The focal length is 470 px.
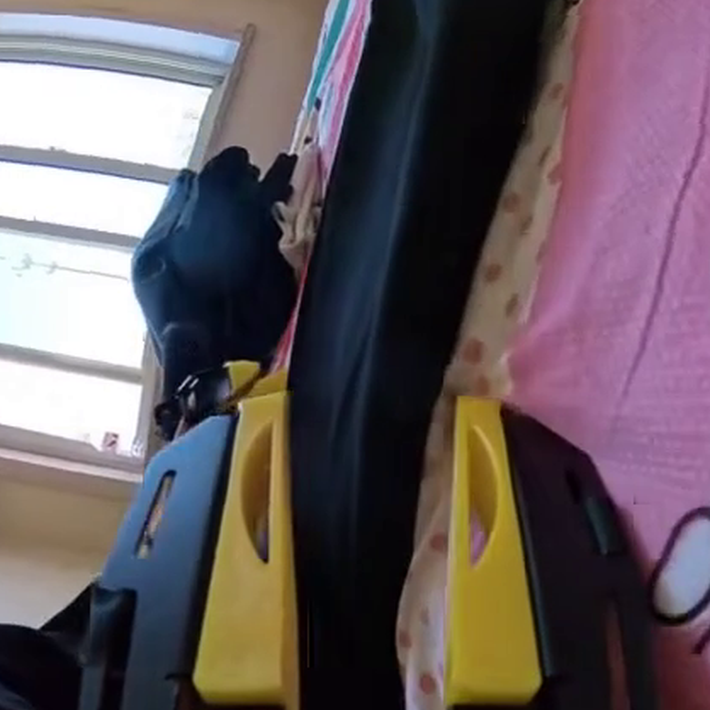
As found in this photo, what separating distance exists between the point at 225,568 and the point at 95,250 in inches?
81.97

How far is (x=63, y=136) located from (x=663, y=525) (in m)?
2.383

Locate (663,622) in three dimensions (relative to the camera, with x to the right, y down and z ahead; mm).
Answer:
(59, 49, 69)

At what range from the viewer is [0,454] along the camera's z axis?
1.565m

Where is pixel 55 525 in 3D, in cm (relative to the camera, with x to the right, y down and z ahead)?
(-120.1, 64.6, 160.0)

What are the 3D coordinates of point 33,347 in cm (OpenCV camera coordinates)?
(-133.9, -6.3, 173.5)

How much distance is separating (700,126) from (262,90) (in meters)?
1.970

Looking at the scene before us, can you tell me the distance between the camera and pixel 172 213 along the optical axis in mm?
720

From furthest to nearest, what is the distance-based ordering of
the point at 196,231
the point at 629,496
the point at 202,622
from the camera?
the point at 196,231 → the point at 629,496 → the point at 202,622

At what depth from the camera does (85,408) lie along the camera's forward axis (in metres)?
1.776

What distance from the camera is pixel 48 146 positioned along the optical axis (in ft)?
5.761

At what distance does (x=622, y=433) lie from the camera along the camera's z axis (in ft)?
0.312

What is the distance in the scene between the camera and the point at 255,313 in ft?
2.256

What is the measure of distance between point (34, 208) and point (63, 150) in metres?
0.279

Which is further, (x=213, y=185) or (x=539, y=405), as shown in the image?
(x=213, y=185)

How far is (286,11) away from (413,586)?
86.99 inches

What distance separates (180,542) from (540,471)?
7.0 centimetres

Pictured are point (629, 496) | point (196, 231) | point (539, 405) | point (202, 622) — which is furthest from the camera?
point (196, 231)

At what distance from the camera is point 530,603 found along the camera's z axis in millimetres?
65

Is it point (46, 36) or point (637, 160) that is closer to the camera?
point (637, 160)

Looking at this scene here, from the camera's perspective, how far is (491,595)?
67mm

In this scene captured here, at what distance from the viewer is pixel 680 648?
0.064 meters

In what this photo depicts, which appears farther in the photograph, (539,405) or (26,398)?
(26,398)
